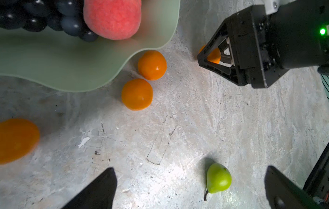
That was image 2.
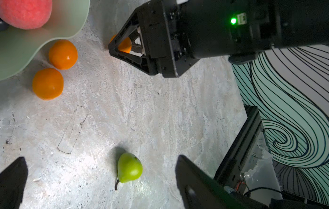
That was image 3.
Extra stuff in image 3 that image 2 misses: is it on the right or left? Right.
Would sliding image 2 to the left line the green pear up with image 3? Yes.
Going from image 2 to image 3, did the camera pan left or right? Right.
